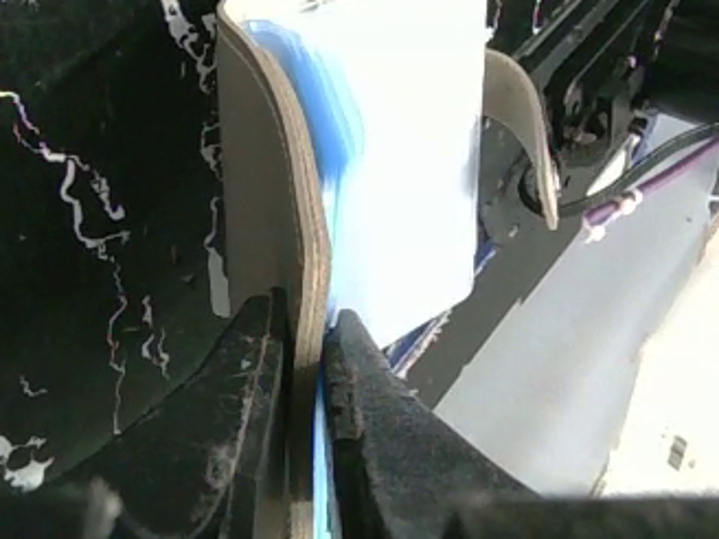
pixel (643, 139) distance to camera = 507 mm.
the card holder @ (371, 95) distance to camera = 182 mm.
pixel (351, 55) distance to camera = 177 mm.
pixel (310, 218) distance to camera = 140 mm.
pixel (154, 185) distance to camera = 199 mm.
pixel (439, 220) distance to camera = 215 mm.
